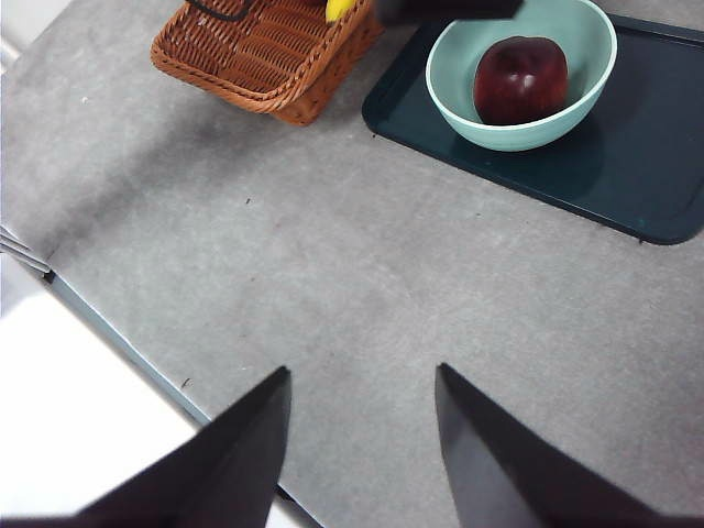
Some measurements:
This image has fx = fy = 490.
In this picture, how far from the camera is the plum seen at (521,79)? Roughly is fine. roughly 12 in
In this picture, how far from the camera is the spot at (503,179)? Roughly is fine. roughly 14 in
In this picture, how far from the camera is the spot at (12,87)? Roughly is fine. roughly 25 in
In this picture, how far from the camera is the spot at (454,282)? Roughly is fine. roughly 13 in
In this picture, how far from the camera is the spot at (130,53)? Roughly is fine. roughly 23 in
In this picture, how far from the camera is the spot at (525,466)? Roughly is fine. roughly 3 in
